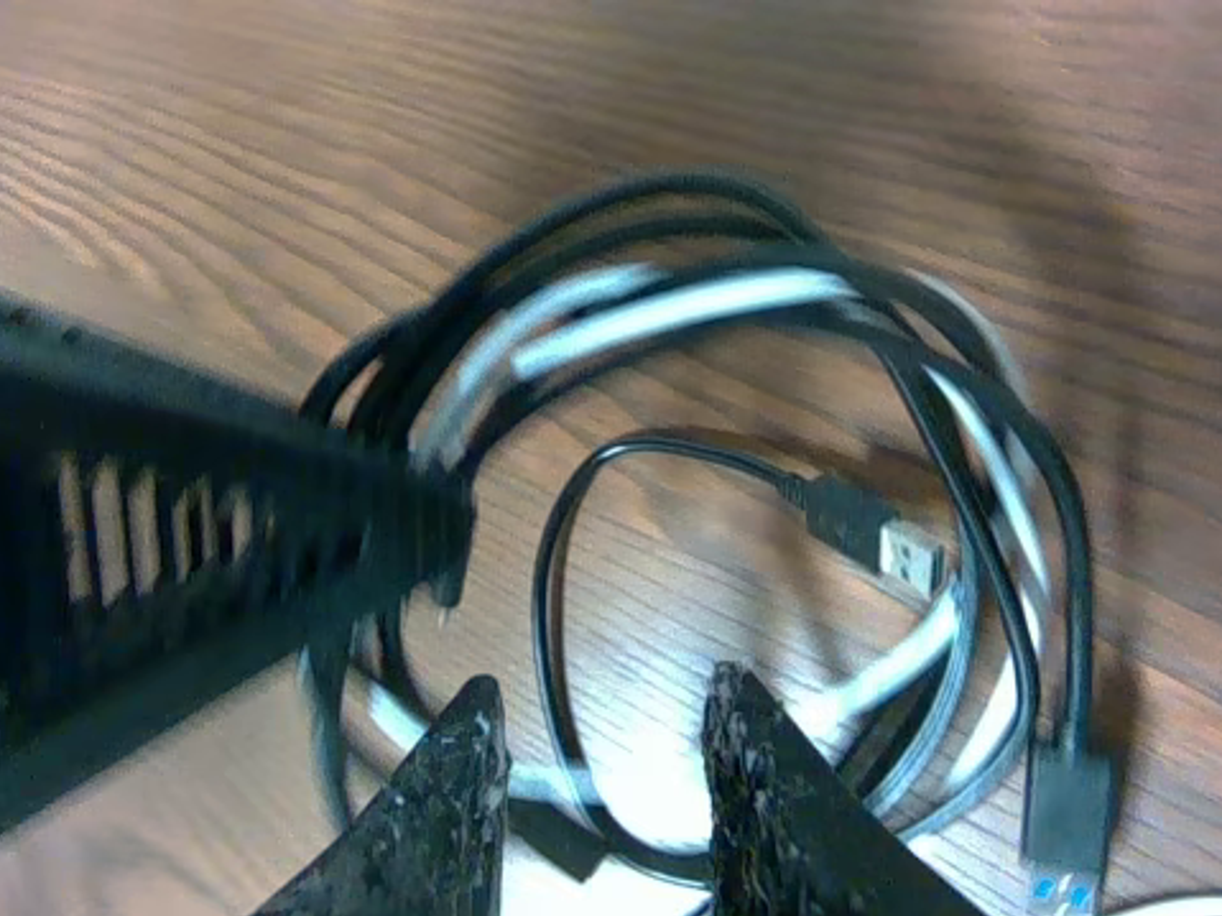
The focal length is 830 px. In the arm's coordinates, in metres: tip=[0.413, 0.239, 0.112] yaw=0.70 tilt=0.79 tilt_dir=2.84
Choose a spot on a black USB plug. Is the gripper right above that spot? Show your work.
Black USB plug: pixel (1070, 799)
Going straight down, the gripper lands at: (825, 697)
Offset right in the image ≈ 0.048 m
Offset up in the image ≈ -0.017 m
Image right, in the arm's axes = (cos(yaw), sin(yaw)) = (cos(0.70), sin(0.70)) = (0.765, 0.644)
Image up, in the arm's axes = (-sin(yaw), cos(yaw)) = (-0.644, 0.765)
Move = offset right * image right + offset up * image up = 0.048 * (0.765, 0.644) + (-0.017) * (-0.644, 0.765) = (0.048, 0.018) m
New position = tip + move = (0.413, 0.239) + (0.048, 0.018) = (0.461, 0.257) m
Length of the move = sqrt(0.048^2 + 0.018^2) = 0.051 m
Lined up (within 0.02 m)? 0.051 >= 0.02, so no
